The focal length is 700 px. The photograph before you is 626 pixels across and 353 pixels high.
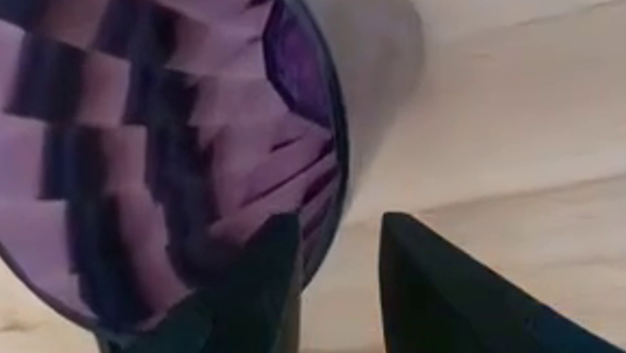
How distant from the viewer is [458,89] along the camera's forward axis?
0.259 metres

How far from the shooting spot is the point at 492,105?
0.257 metres

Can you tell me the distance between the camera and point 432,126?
26.6 cm

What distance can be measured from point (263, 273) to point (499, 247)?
0.665 feet

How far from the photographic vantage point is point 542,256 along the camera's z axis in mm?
267

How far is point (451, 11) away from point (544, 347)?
0.658 ft

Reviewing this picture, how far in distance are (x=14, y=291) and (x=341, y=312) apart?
0.171m

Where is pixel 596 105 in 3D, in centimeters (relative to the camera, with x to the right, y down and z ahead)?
(9.7, -2.5, 24.5)

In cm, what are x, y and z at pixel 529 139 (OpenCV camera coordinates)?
(7.7, -1.4, 25.6)

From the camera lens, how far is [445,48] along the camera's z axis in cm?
25.6

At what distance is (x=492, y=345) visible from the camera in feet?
0.224

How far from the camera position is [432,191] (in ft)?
0.896

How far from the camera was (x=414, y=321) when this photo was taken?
0.287 ft

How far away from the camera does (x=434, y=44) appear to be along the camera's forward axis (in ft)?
0.844

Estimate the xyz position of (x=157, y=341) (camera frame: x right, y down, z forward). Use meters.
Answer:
(-0.015, 0.015, 0.067)
